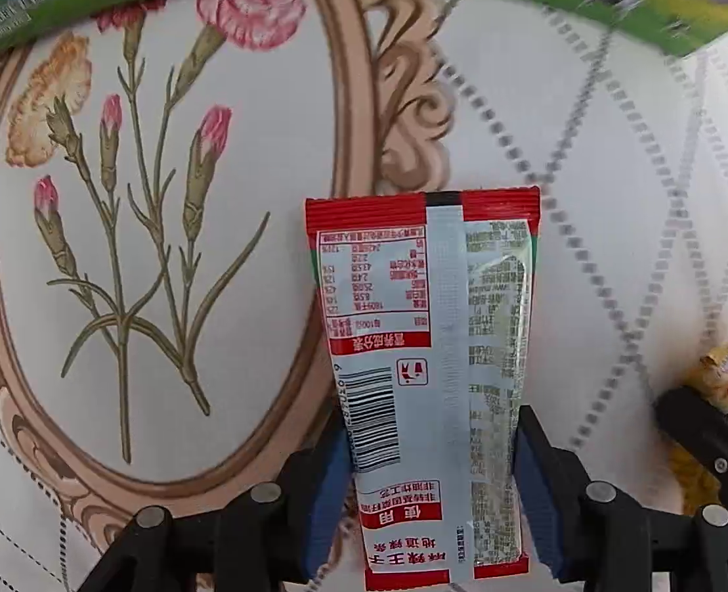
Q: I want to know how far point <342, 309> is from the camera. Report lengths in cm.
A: around 10 cm
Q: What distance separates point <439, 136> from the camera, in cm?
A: around 11 cm
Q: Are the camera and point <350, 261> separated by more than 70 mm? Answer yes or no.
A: yes
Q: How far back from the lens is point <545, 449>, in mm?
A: around 88 mm
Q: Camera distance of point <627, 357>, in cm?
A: around 11 cm
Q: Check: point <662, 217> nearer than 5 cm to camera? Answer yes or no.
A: no
